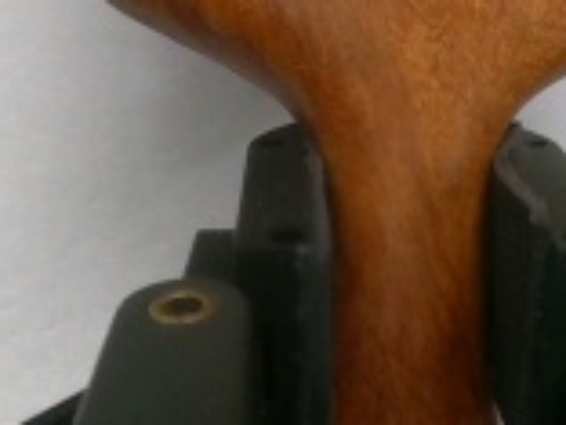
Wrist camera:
Of pixel [30, 288] and pixel [310, 383], the shallower in depth is pixel [310, 383].
From where the picture was taken, the spatula near [400, 281] is about 9.6 cm away.
Between pixel [157, 314] and the spatula near [400, 281], the distance is 3.1 cm.
From the viewpoint of this photo, pixel [556, 190] is 9.1 cm away.
